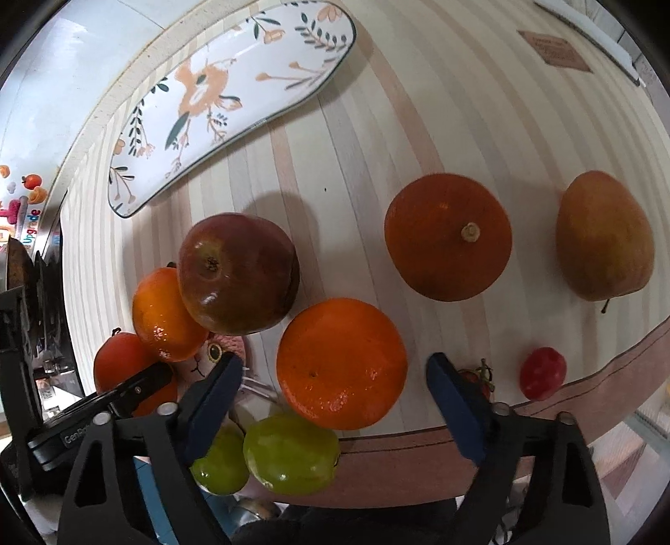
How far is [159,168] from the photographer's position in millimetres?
184

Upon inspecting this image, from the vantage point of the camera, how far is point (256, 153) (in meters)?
0.160

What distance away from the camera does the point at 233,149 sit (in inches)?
6.52

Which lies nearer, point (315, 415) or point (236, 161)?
point (315, 415)

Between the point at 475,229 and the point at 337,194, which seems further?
the point at 337,194

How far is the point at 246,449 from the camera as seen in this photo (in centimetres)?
12.7

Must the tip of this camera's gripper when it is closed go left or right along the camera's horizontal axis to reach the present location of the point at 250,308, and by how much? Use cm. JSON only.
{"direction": "left", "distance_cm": 3.9}

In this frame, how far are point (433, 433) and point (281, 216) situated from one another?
0.542ft

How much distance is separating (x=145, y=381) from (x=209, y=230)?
0.121 m

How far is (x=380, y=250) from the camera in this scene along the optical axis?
14.0cm

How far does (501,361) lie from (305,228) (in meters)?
0.140

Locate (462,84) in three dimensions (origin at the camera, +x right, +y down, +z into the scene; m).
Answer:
(0.086, -0.134, 0.117)

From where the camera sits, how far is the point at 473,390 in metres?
0.077

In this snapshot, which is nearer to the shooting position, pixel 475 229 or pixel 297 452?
pixel 475 229

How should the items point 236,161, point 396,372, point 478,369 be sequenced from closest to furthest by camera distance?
1. point 396,372
2. point 478,369
3. point 236,161

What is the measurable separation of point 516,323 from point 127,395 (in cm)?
23.8

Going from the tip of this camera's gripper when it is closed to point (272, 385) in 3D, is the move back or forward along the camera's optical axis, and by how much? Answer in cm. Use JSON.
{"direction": "forward", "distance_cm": 3.3}

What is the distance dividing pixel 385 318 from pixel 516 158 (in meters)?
0.126

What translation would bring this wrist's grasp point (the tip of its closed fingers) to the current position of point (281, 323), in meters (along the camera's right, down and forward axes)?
(-0.033, -0.012, 0.029)

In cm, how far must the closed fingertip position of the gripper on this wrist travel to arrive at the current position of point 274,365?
5.3

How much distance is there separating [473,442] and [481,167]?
13.8 cm

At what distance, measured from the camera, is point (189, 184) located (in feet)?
0.590

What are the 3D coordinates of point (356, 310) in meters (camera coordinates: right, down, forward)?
(0.010, 0.011, 0.111)

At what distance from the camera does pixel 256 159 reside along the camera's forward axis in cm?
16.0

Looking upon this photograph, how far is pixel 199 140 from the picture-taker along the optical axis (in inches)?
6.64

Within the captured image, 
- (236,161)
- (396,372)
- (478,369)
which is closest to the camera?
(396,372)

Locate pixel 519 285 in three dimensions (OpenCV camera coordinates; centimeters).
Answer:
(10.4, 0.0, 11.7)
